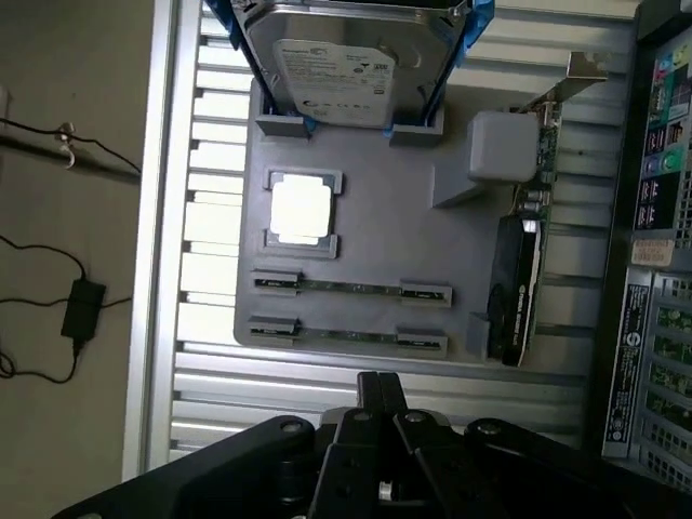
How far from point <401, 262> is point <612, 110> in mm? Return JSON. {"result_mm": 200}
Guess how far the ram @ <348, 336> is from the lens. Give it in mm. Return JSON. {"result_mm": 324}
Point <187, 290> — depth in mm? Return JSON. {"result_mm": 335}
